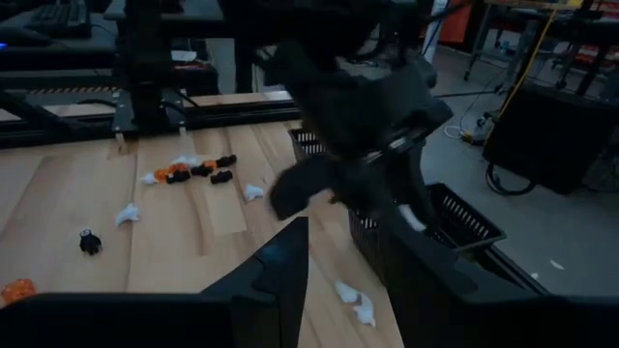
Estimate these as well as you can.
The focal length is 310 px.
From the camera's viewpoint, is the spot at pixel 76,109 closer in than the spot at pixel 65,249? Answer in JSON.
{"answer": false}

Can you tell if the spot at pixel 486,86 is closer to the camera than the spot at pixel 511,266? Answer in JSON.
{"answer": false}

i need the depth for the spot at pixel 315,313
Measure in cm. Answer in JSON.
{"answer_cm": 31.1}

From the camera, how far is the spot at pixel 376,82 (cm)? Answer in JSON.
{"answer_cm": 22.8}

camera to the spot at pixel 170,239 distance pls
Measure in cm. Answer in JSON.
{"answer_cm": 37.9}

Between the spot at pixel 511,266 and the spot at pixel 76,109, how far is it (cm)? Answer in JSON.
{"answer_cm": 81.1}

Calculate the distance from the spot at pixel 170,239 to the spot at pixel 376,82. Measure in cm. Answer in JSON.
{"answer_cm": 30.3}

